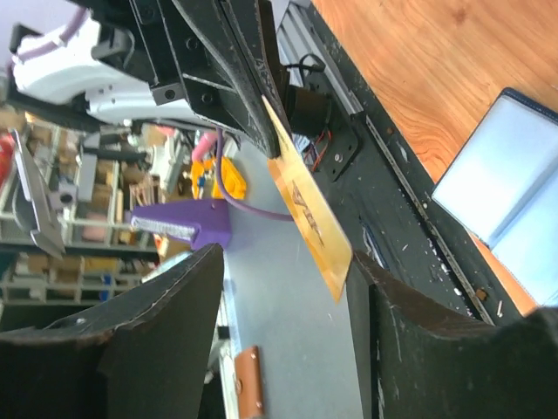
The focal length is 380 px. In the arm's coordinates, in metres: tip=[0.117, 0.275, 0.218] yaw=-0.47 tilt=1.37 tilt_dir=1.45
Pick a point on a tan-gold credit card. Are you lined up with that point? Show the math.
Tan-gold credit card: at (318, 224)
Going straight down, the gripper lands at: (319, 256)
Offset right in the picture ≈ 0.007 m
Offset up in the picture ≈ 0.013 m
Picture right, in the arm's axes = (cos(yaw), sin(yaw)) = (cos(-0.47), sin(-0.47)) = (0.892, -0.453)
Picture up, in the arm's axes = (-sin(yaw), cos(yaw)) = (0.453, 0.892)
Move = offset right × picture right + offset up × picture up = 0.007 × (0.892, -0.453) + 0.013 × (0.453, 0.892) = (0.012, 0.008) m
Goal = tip + move = (0.117, 0.275) + (0.012, 0.008) = (0.129, 0.283) m
Length of the move = √(0.012² + 0.008²) = 0.014 m
Lined up (within 0.02 m)? 0.014 < 0.02, so yes
